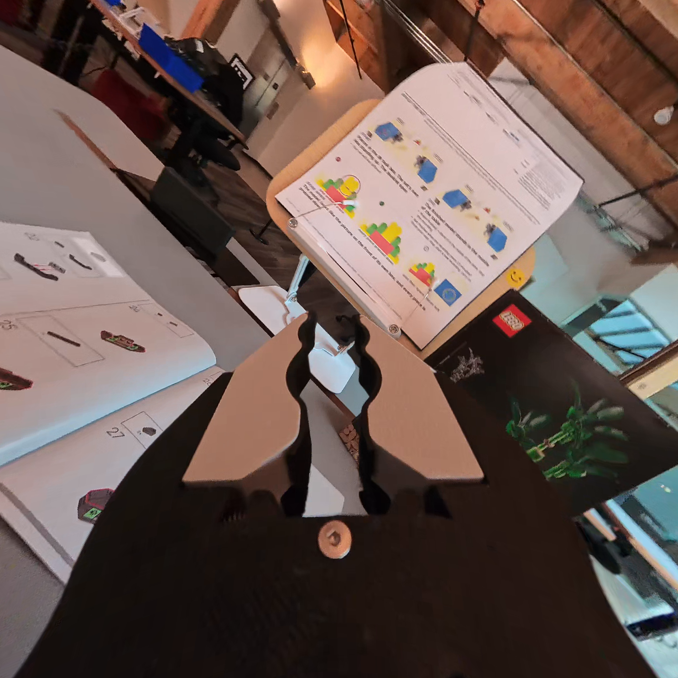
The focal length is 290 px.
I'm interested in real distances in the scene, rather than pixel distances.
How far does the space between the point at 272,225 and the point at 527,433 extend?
434.5cm

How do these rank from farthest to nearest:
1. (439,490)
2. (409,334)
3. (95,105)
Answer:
1. (95,105)
2. (409,334)
3. (439,490)

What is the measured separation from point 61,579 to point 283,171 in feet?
1.43

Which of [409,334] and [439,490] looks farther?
[409,334]

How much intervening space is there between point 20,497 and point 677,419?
563.8 cm

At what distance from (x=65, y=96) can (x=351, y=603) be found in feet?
2.59

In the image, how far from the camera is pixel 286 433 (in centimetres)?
7.4

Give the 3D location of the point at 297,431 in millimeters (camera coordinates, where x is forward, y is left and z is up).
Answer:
(74, 11, -24)

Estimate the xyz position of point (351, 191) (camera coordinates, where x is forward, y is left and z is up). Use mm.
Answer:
(392, -18, 202)

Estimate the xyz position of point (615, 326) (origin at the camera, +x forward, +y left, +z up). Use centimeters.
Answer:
(358.3, -346.4, 16.2)

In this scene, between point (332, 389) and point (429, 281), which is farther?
point (332, 389)

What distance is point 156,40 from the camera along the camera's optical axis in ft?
5.14

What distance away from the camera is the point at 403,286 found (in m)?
0.38

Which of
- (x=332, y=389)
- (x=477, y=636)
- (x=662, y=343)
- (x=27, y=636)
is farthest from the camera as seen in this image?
(x=662, y=343)

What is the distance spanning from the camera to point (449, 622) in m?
0.04

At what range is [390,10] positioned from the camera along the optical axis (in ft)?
11.55

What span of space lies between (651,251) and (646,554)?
3.75 metres

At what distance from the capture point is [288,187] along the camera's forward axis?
0.39 m

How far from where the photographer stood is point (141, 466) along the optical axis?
66 mm

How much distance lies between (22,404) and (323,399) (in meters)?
0.29

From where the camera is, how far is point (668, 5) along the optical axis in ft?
6.10

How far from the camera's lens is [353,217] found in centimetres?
38.9
